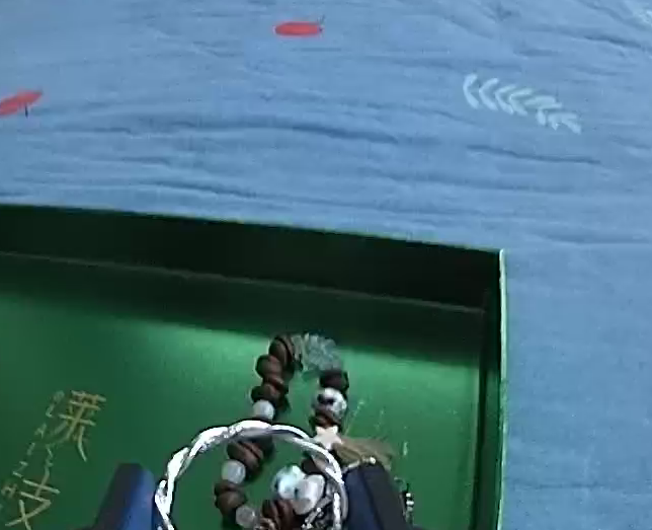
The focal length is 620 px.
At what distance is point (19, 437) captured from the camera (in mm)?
209

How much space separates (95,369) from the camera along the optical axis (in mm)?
236

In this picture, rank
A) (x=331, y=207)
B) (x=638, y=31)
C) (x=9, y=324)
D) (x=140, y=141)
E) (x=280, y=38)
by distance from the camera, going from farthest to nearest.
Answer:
(x=638, y=31)
(x=280, y=38)
(x=140, y=141)
(x=331, y=207)
(x=9, y=324)

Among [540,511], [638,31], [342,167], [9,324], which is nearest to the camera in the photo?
[540,511]

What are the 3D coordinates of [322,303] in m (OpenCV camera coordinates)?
(-0.001, 0.016, 0.259)

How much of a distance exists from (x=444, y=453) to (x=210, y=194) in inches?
7.87

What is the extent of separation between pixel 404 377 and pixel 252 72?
315 millimetres

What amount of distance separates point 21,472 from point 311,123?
27.9 centimetres

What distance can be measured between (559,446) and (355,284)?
105mm

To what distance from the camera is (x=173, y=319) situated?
255 mm

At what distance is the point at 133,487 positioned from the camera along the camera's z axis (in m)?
0.105

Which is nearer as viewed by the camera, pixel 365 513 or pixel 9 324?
pixel 365 513

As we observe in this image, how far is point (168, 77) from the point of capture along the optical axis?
466mm

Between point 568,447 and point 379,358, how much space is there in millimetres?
81

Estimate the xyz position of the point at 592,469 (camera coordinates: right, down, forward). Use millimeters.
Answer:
(97, 70, 199)

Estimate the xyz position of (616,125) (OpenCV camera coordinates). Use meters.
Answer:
(0.210, -0.102, 0.405)

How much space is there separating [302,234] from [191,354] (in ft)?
0.214

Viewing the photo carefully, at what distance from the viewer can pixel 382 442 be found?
21.1cm

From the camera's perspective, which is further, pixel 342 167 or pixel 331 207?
pixel 342 167

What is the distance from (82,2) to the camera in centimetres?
68.9

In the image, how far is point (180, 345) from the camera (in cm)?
24.5

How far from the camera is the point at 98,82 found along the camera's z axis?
470 mm

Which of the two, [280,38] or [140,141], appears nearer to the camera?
[140,141]
